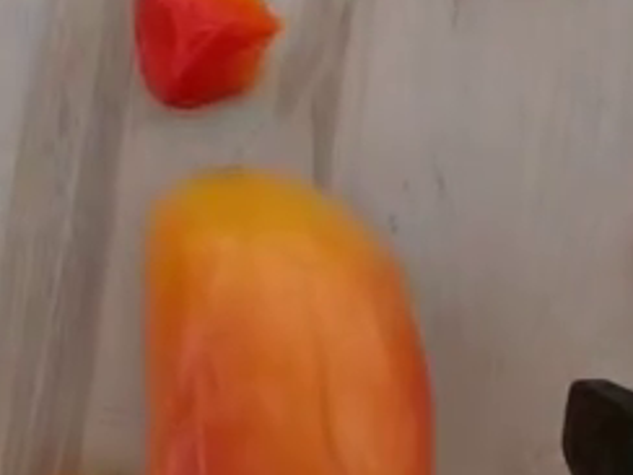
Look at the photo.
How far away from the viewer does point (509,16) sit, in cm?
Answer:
Approximately 19.5cm.
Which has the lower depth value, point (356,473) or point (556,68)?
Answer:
Point (356,473).
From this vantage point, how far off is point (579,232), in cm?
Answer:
Approximately 19.6cm.
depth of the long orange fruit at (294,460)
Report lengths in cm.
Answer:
Approximately 14.1cm.
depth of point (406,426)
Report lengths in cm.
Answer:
Approximately 14.6cm.
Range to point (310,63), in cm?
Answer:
Approximately 19.2cm.
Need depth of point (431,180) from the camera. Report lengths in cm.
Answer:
Approximately 19.4cm.
